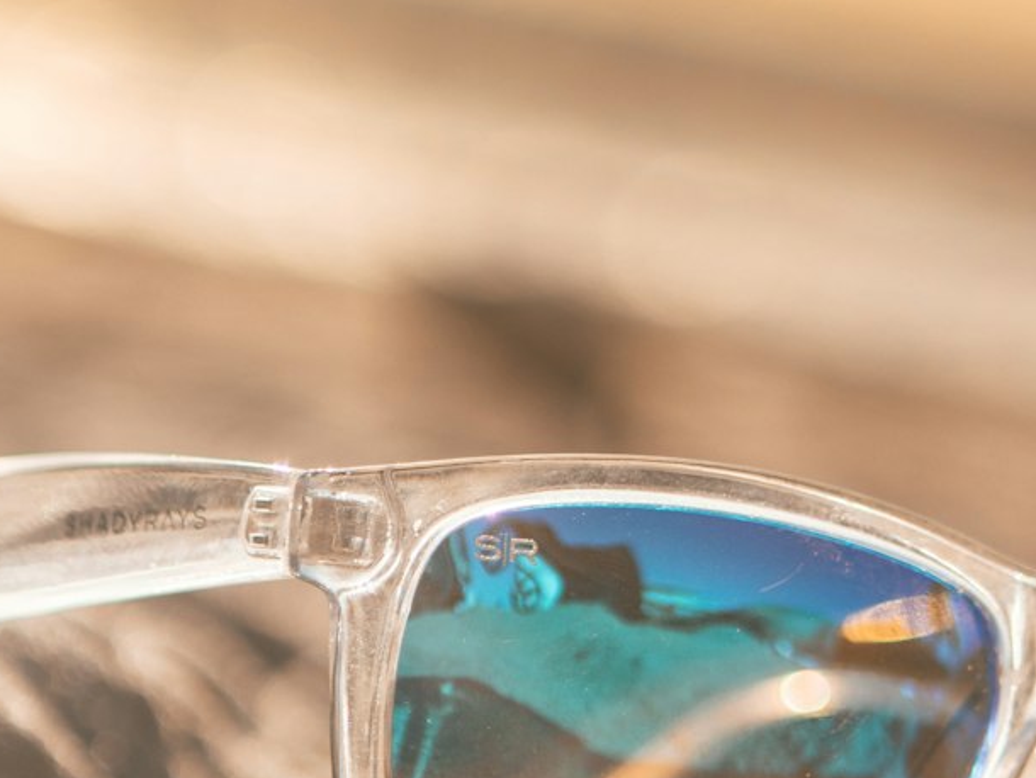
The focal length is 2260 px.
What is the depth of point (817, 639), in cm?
20.8
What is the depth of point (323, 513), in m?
0.199
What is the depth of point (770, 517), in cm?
20.7
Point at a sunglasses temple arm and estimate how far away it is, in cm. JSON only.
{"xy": [46, 539], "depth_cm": 20.4}
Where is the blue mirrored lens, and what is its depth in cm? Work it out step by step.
Location: (685, 736)
Opposite edges: (394, 721), (980, 751)
Size in the image = √((980 − 394)² + (751 − 721)²) = 587 px
True size ≈ 5.3 cm
Depth = focal length × true size / size in the image = 2260 × 5.3 / 587 = 20.4 cm
